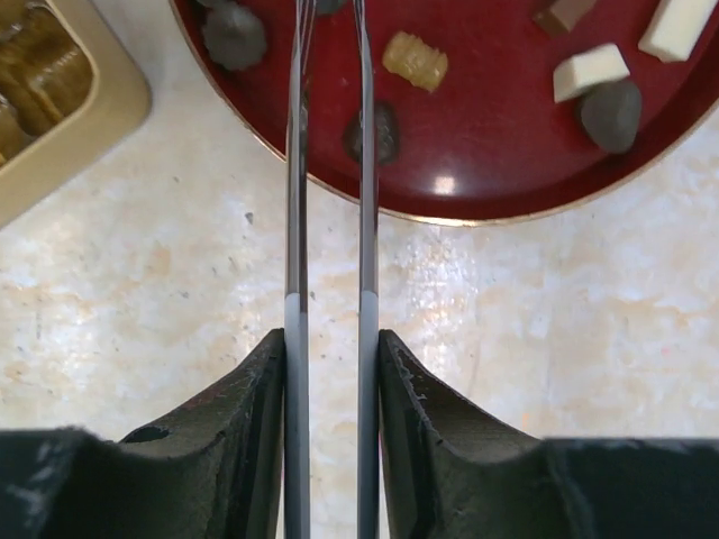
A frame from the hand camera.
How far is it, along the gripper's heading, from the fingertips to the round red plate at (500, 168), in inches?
5.2 in
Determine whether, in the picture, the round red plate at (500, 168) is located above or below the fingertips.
Above
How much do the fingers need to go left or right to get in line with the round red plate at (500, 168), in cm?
Right: 8.7 cm
